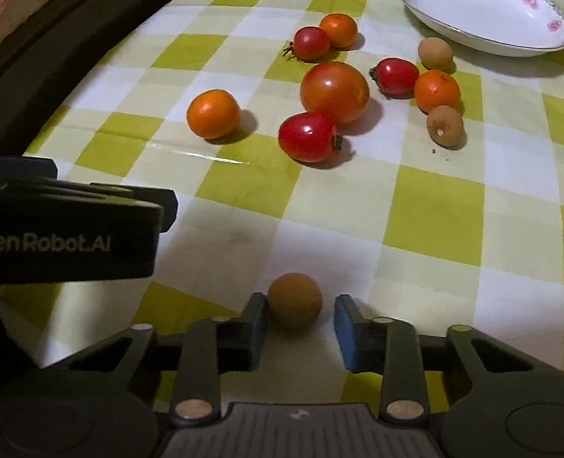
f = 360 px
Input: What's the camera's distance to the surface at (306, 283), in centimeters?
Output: 15.9 centimeters.
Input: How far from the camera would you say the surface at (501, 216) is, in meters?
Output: 0.182 meters.
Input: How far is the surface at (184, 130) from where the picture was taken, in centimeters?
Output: 23.9 centimeters.
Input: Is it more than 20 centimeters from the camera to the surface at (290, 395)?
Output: No.
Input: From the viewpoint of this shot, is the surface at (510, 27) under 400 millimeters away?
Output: Yes.
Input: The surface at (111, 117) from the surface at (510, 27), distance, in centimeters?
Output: 37.4 centimeters.
